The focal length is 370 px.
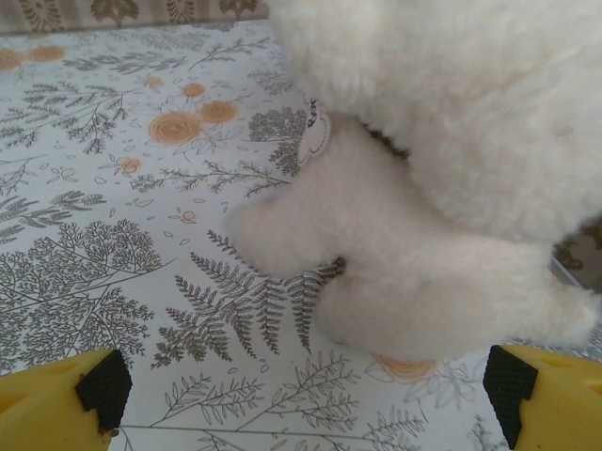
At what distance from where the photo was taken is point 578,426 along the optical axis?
0.212ft

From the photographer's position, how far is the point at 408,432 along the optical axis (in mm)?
186

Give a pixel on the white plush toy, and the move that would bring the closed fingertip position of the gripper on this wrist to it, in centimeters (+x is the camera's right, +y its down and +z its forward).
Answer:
(442, 169), offset (3.9, -5.2, 1.3)

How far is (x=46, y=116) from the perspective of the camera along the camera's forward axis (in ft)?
0.946

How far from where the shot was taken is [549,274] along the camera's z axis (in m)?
0.175

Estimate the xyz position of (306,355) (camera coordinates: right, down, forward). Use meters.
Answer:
(0.001, 0.072, 0.203)

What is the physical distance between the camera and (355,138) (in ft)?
0.481

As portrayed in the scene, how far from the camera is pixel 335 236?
171 mm

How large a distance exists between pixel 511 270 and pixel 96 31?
43.0 cm

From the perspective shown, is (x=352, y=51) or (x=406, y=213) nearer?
(x=352, y=51)

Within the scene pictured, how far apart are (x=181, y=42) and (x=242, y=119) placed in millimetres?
140

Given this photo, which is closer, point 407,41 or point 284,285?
point 407,41

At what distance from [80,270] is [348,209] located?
0.165 meters

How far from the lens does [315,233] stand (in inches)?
7.04

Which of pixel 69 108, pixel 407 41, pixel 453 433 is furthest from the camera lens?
pixel 69 108

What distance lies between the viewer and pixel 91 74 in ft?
1.077

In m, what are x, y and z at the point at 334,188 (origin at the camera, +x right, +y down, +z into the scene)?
(0.013, -0.016, 0.158)

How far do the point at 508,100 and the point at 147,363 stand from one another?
0.194 metres
